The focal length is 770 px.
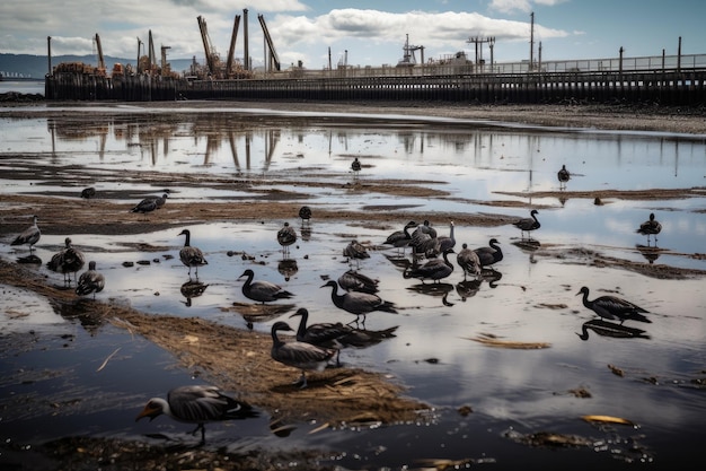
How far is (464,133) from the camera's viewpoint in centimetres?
4669

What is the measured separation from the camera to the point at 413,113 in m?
75.4

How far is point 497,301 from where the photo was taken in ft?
37.5

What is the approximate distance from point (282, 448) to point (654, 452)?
3.19 m

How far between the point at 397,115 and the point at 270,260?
2313 inches

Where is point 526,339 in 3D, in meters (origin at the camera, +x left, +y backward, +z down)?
(-2.15, -9.52, 1.29)

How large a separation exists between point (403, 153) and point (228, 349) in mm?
26810

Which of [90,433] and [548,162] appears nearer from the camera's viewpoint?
[90,433]

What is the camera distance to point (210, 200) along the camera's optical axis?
20.9m

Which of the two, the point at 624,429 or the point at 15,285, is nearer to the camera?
the point at 624,429

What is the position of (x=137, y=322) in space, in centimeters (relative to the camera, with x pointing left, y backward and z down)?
(285, -1014, 115)

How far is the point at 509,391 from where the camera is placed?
311 inches

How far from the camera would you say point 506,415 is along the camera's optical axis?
7.33 meters

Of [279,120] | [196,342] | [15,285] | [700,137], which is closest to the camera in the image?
[196,342]

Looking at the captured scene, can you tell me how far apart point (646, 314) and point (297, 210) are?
33.6 ft

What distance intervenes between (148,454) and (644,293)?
26.7 feet

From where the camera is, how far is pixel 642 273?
12961mm

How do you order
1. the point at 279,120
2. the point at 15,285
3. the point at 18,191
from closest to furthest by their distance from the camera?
the point at 15,285 < the point at 18,191 < the point at 279,120

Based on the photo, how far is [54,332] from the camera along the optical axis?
31.8 feet

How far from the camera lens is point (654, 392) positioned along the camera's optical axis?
7.88 metres

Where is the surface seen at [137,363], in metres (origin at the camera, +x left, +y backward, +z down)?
(2.44, -8.70, 1.44)

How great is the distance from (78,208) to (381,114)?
188 ft

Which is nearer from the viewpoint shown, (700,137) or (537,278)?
(537,278)
